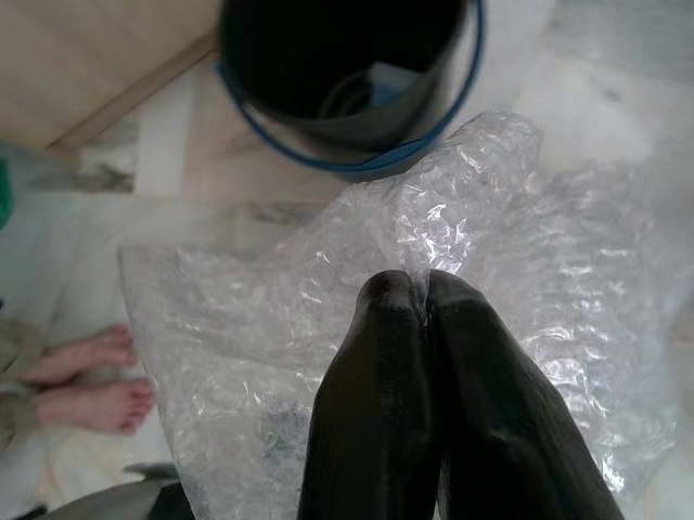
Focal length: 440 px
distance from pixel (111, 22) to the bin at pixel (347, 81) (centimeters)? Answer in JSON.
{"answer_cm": 37.7}
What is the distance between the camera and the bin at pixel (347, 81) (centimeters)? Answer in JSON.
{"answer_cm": 75.7}
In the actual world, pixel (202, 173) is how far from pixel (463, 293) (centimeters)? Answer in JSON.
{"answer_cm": 82.4}
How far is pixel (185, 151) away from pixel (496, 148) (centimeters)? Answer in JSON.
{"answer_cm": 82.1}
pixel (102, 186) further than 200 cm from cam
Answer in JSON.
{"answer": false}
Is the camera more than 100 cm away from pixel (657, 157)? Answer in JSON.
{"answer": false}
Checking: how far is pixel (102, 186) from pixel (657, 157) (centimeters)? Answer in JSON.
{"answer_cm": 96.5}
